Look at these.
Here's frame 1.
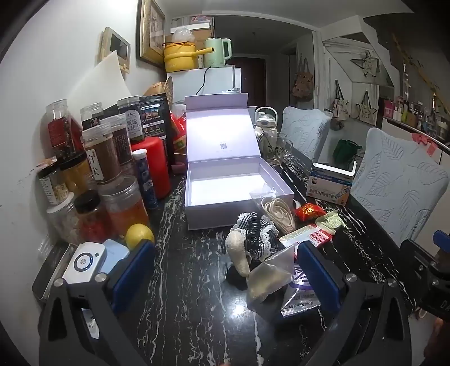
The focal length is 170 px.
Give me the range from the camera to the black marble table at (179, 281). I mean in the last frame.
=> Estimated at 0.236 metres.
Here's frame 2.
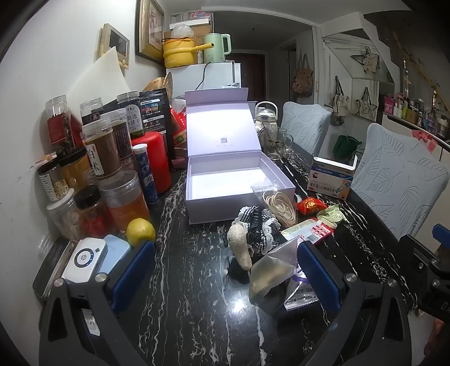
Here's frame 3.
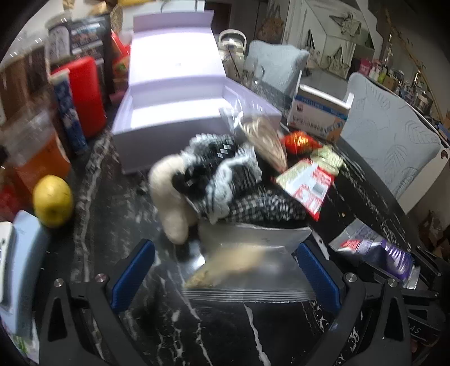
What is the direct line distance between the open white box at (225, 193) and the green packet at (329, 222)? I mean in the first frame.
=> Roughly 0.263 metres in a straight line.
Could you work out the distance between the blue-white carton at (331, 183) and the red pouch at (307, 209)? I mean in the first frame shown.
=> About 0.117 metres, straight-line.
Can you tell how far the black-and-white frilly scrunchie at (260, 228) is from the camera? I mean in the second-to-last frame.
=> I'd say 0.234 metres.
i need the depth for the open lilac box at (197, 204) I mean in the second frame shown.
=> Roughly 0.316 metres from the viewpoint.
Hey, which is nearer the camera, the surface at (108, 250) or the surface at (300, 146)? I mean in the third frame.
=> Should be the surface at (108, 250).
